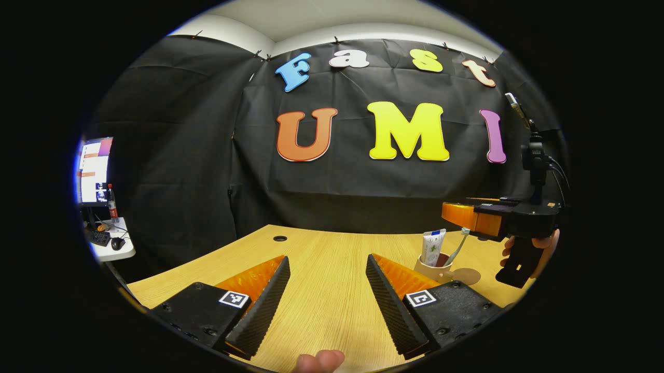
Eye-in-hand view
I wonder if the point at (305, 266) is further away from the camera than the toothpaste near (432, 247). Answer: Yep.
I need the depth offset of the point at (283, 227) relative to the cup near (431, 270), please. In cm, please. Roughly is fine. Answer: 43
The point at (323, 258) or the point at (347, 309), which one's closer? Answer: point at (347, 309)
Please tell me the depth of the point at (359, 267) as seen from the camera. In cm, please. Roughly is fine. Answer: 36
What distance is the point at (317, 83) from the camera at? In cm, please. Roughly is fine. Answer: 64
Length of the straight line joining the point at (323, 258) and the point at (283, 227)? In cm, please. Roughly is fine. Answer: 29
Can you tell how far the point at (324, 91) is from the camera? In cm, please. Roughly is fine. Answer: 64
